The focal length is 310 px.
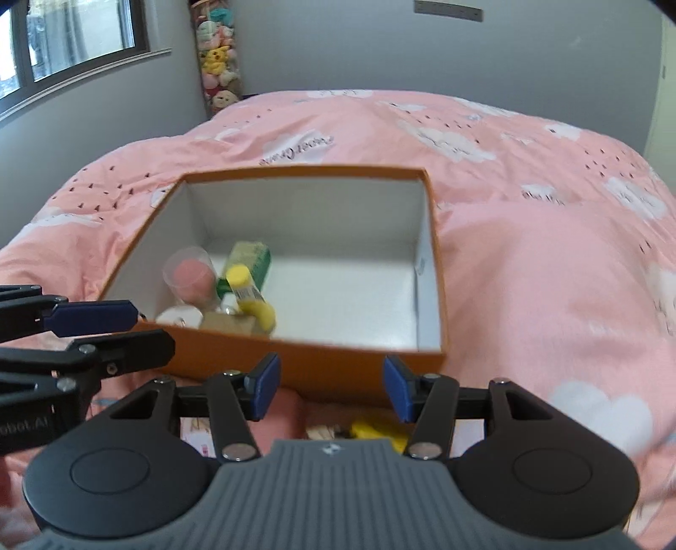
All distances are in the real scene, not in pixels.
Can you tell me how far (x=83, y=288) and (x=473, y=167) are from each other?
731 millimetres

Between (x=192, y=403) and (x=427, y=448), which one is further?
(x=192, y=403)

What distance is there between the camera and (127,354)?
123mm

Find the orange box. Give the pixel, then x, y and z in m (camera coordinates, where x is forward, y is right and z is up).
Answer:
(295, 363), at (0.219, -0.026, -0.056)

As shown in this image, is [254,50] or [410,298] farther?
[254,50]

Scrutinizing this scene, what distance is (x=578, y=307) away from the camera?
0.187m

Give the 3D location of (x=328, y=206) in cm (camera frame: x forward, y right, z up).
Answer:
(37.6, -0.5, 9.4)

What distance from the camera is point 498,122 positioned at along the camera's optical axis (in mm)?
846

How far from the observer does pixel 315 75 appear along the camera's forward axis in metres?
1.804

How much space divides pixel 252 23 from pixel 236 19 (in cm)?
12.9

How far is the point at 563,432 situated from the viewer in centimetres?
5.4

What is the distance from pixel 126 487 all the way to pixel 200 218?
1.385ft

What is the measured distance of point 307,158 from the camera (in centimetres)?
60.8

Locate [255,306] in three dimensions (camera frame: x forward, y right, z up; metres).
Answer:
(0.308, -0.076, -0.021)

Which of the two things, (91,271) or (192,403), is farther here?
(91,271)

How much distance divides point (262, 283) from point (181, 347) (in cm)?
15.6

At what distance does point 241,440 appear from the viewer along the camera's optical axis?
0.062m

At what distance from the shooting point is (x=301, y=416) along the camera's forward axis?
0.261 m

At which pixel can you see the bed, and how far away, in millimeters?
(527, 253), 258 millimeters
